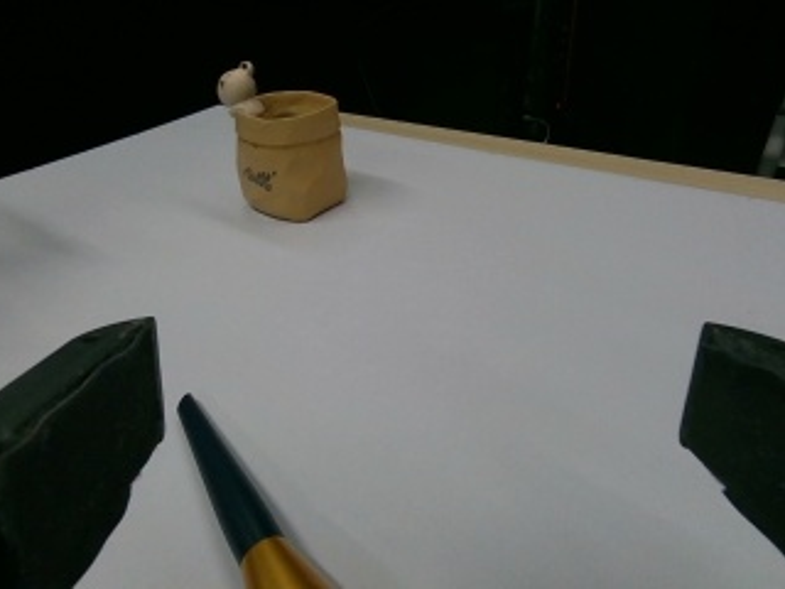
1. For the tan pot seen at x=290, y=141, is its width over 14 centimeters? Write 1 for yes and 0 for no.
0
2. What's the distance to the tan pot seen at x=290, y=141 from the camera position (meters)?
Approx. 0.359 meters
